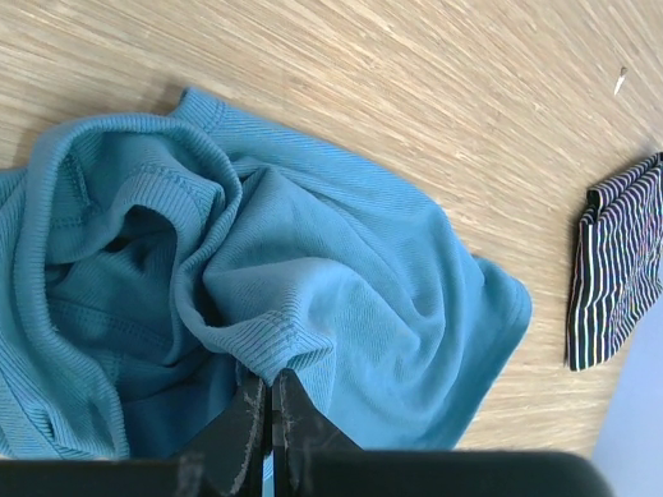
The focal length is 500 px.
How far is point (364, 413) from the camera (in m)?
0.286
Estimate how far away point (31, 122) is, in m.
0.188
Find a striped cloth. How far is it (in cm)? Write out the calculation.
Location: (624, 226)
Edges: (596, 363), (640, 163)
Span in pixels = sqrt((640 - 596)^2 + (363 - 163)^2) = 205 px
Actual span ≈ 21.6 cm
Depth = focal length * actual span / span in pixels = 500 * 21.6 / 205 = 52.7 cm
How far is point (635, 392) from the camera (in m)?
0.716
